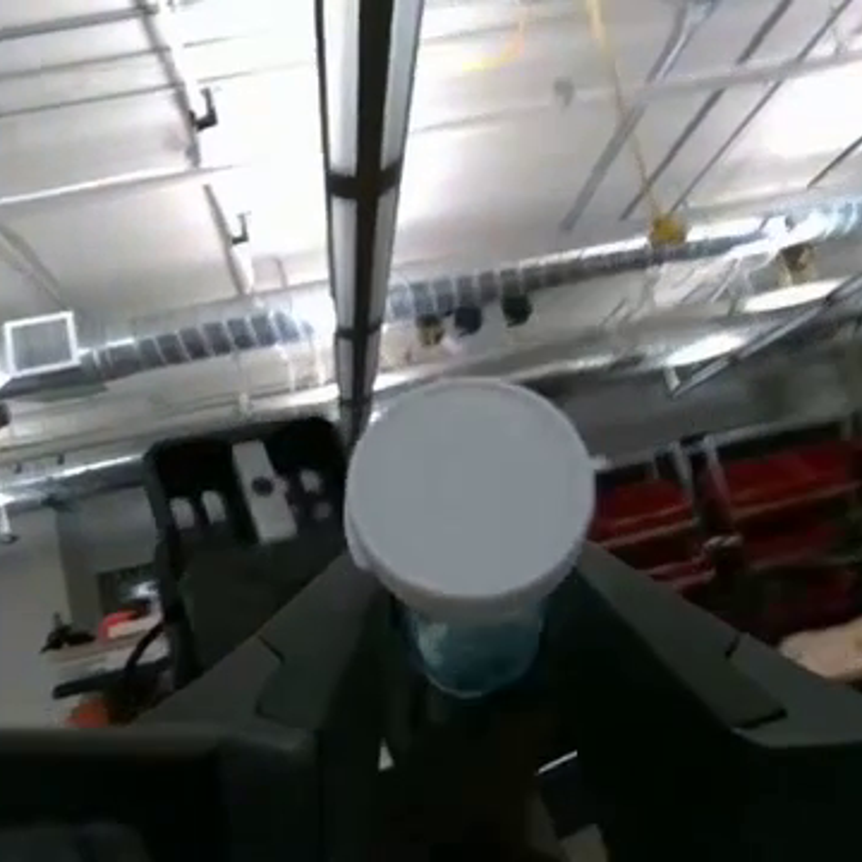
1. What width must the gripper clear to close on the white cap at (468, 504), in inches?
about 1.0 inches
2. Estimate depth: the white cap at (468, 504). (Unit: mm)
about 80 millimetres
